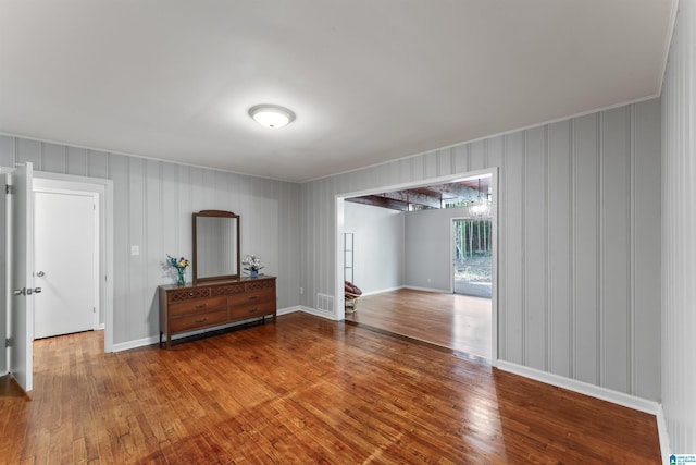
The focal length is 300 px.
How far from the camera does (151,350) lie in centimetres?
388

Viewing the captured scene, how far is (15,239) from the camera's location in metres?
2.98

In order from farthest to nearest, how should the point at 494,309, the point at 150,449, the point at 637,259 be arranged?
the point at 494,309
the point at 637,259
the point at 150,449

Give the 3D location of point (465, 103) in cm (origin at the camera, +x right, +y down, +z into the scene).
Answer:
(101, -109, 256)

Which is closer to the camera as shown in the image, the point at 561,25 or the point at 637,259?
the point at 561,25

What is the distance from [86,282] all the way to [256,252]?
2546mm

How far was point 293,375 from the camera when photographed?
3.13m

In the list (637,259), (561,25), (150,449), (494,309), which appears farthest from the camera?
(494,309)

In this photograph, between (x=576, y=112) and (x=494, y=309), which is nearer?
(x=576, y=112)

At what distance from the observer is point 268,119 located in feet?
8.71

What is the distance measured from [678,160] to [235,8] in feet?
7.90

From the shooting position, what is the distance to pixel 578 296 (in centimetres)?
279

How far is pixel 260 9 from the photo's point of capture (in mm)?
1479

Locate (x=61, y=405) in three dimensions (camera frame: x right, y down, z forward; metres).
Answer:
(-2.44, 1.47, 2.56)

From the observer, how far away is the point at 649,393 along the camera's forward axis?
243 centimetres

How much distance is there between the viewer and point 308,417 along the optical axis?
239 centimetres

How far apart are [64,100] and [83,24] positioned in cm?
126

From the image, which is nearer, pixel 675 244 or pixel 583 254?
pixel 675 244

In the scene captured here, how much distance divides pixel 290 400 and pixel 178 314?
88.0 inches

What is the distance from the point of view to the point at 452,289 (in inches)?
314

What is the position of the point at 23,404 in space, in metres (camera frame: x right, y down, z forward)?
(-2.78, 1.47, 2.57)

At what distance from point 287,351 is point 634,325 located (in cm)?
347

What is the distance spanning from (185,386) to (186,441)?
92 centimetres
